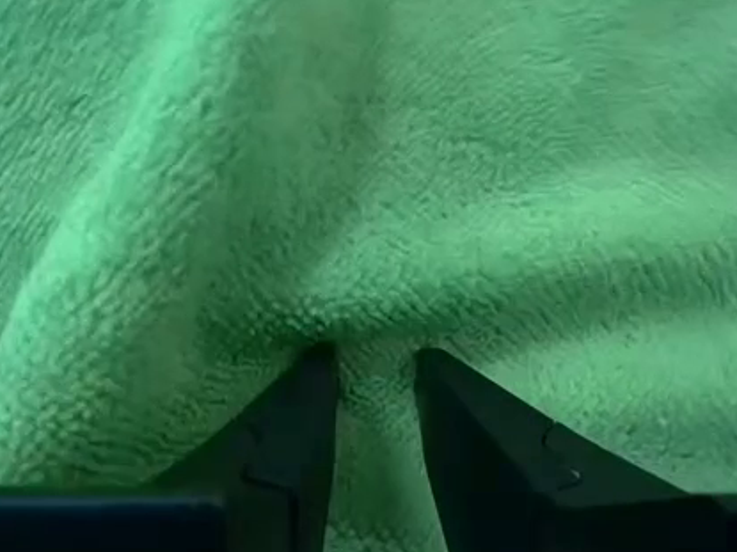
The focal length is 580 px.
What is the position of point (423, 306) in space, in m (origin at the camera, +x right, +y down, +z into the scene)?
(0.009, 0.005, 0.097)

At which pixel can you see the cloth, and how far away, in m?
(292, 130), 0.095 m

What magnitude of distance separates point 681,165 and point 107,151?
0.103 m

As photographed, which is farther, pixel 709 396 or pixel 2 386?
pixel 709 396

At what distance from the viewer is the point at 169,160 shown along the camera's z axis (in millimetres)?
86

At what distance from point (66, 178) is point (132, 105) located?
1.6 cm

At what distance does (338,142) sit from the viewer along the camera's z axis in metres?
0.100

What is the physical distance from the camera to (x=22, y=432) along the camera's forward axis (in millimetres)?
78

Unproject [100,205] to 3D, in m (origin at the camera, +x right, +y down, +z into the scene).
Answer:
(-0.041, -0.011, 0.086)

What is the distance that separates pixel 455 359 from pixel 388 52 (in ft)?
0.185

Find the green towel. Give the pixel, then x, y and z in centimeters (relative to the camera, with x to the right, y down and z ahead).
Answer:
[372, 336], at (0.0, 1.0, 9.9)

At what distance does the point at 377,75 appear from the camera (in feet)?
0.337

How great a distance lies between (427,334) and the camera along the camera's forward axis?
10.1 centimetres

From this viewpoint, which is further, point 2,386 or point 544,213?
point 544,213

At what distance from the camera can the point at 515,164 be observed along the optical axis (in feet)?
0.345

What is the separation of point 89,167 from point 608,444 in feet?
0.327

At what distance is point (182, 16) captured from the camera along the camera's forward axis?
0.090 metres

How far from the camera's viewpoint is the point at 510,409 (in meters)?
0.079
